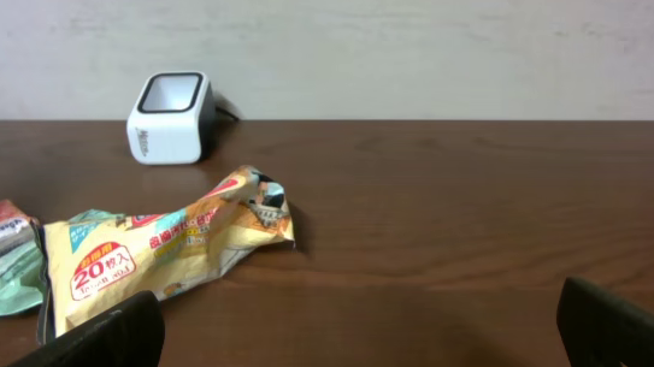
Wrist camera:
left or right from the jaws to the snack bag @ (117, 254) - left
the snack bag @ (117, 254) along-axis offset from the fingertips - 5.4 in
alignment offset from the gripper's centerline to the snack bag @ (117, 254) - left by 6.1 in, down by 3.1 in
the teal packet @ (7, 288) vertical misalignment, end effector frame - down by 4.9 in
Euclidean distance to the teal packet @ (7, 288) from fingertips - 12.8 in
